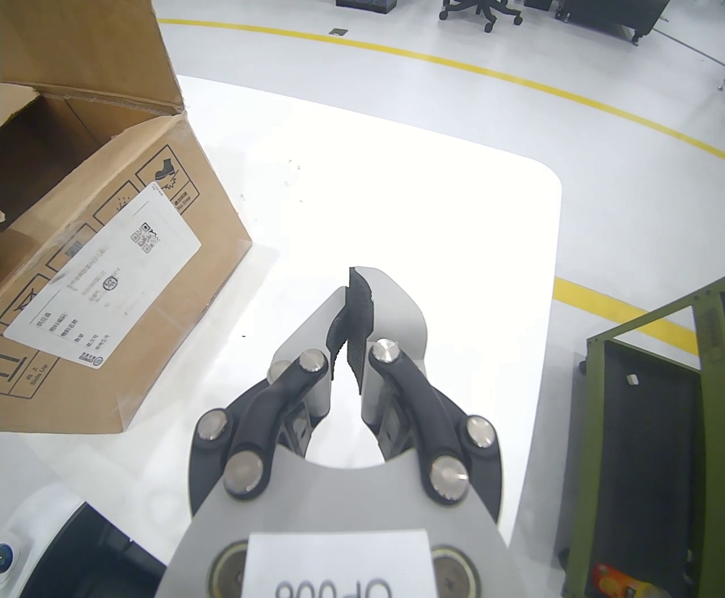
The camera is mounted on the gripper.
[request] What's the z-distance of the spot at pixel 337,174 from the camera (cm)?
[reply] ~38.3 centimeters
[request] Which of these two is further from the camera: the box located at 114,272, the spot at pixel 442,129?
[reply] the spot at pixel 442,129
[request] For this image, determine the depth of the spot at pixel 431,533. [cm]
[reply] ~4.9 centimeters
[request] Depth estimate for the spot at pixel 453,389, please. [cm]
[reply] ~25.4 centimeters
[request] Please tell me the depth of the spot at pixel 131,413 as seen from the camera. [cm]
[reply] ~25.2 centimeters
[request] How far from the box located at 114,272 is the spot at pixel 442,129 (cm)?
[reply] ~161.0 centimeters
